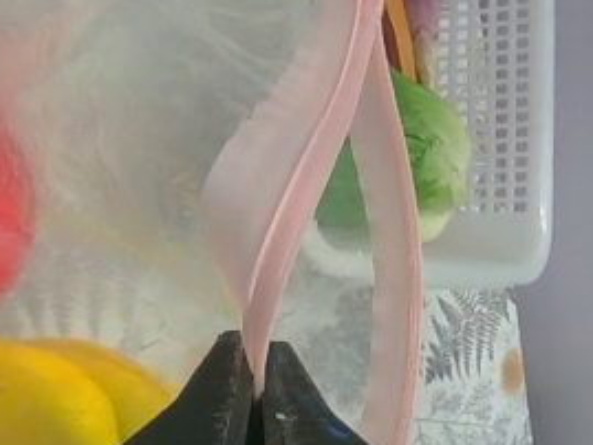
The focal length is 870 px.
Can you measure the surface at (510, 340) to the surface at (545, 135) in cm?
23.6 centimetres.
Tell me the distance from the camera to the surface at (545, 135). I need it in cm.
60.2 centimetres.
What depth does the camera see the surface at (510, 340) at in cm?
77.0 centimetres.
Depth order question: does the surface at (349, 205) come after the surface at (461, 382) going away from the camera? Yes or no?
No.
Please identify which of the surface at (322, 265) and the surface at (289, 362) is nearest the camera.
The surface at (289, 362).
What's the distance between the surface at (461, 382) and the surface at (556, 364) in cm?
15.4 centimetres.
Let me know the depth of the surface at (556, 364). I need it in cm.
81.6 centimetres.
